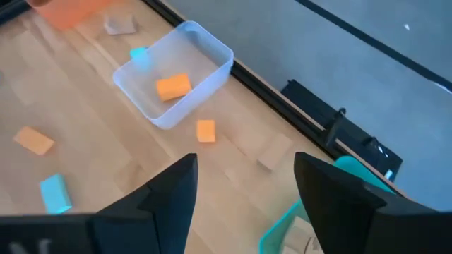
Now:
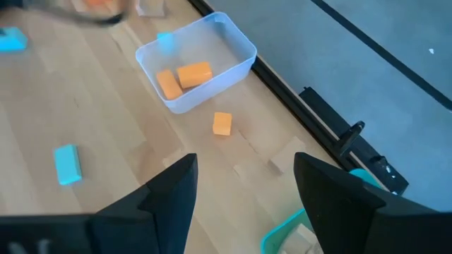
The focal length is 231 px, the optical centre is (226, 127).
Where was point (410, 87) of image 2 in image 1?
[391, 65]
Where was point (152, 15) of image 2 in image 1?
[124, 33]
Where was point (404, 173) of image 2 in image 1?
[396, 151]
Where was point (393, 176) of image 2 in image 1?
[386, 155]
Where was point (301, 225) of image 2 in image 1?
[297, 217]
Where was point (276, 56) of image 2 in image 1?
[257, 54]
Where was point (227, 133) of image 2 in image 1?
[212, 139]
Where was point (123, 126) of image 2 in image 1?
[108, 148]
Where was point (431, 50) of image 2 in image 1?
[406, 26]
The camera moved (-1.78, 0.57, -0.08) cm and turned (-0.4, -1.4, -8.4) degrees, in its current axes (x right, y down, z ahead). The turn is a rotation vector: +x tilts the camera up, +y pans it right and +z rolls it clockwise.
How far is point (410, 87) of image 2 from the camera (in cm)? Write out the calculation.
In image 1: (391, 65)
Lens distortion: small
With the camera's turn undone = (391, 65) rotated by (0.4, 1.4, 8.4) degrees = (408, 88)
Parallax in x = 408 - 410 = -2 px, too small to triangulate
Depth ≈ 139.3 cm
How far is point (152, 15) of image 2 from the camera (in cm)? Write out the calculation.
In image 1: (124, 33)
Lens distortion: small
With the camera's turn undone = (124, 33) rotated by (0.4, 1.4, 8.4) degrees = (145, 19)
Parallax in x = 145 - 152 = -7 px, too small to triangulate
Depth ≈ 52.2 cm
